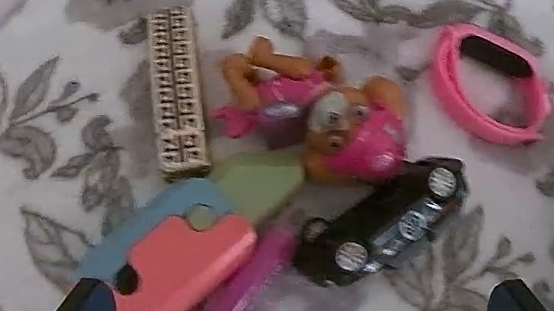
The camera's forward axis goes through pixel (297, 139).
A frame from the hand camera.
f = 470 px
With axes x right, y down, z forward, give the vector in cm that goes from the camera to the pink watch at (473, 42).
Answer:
(8.4, -5.3, 21.2)
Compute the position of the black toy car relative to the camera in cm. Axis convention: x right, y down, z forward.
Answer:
(4.0, 2.0, 16.5)
